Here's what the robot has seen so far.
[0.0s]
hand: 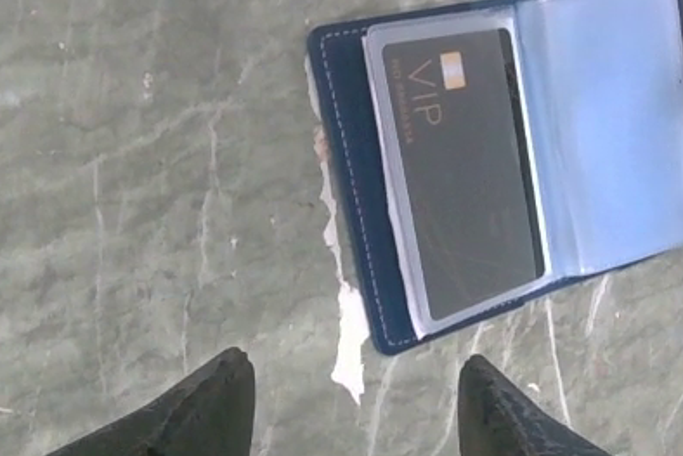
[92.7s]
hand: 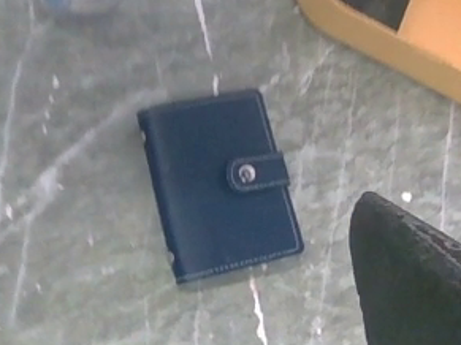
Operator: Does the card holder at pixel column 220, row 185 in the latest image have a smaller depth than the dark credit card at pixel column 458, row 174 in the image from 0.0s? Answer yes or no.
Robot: no
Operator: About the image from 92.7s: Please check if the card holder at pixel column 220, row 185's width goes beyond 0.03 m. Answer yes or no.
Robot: yes
